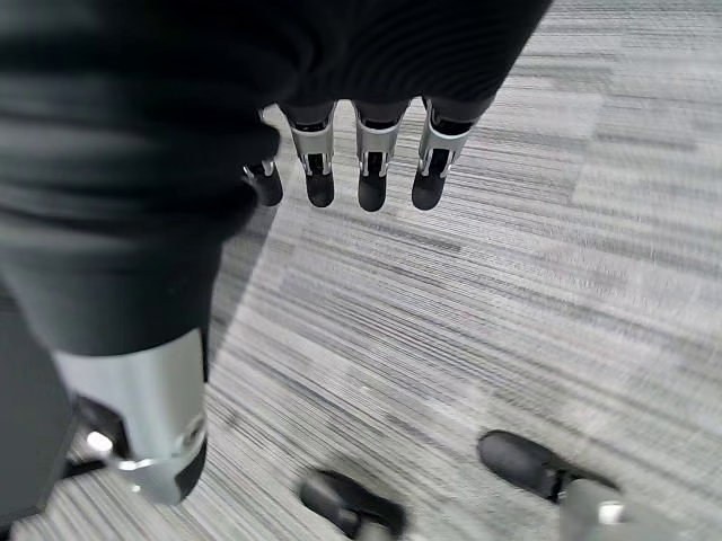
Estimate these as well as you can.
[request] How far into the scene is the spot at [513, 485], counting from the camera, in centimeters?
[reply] 47.2 centimeters
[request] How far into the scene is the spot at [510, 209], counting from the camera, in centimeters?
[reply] 55.7 centimeters
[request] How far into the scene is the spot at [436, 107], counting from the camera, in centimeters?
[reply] 11.1 centimeters
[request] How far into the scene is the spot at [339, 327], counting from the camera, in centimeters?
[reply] 64.9 centimeters
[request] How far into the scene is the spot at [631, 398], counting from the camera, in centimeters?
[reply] 45.1 centimeters
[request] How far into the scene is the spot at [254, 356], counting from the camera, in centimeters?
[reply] 72.4 centimeters
